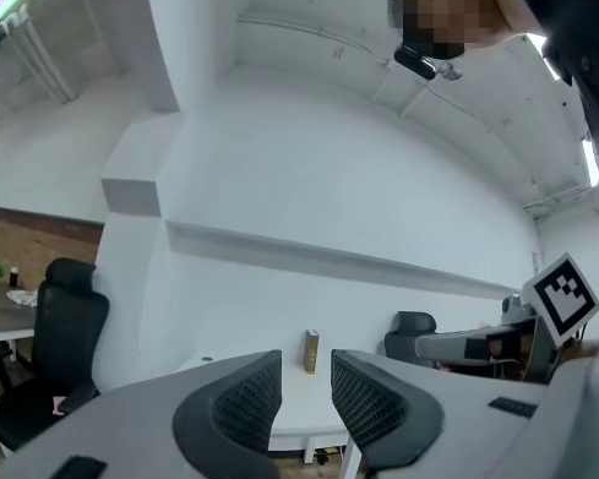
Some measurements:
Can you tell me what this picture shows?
A wide-angle view from a gripper, with its two dark jaws in front of a white table against a tall white wall, and office chairs to either side.
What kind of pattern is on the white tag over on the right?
A black-and-white square marker pattern
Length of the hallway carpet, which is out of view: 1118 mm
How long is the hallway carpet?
1118 mm
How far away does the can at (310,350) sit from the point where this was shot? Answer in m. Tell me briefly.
Depth: 0.90 metres.
